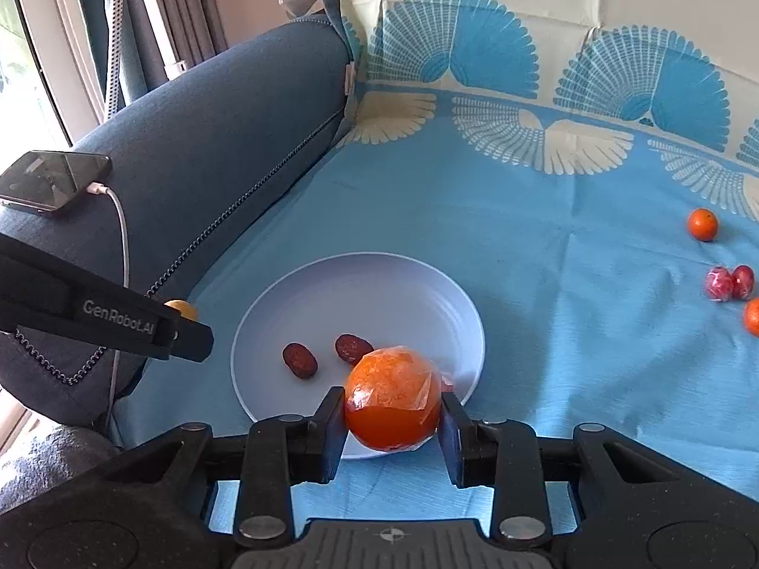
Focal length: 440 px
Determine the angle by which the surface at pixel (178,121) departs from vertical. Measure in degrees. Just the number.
56
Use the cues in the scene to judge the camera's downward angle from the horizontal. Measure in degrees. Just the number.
46
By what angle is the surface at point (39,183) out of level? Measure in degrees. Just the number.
9
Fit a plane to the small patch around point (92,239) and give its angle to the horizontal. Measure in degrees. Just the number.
62
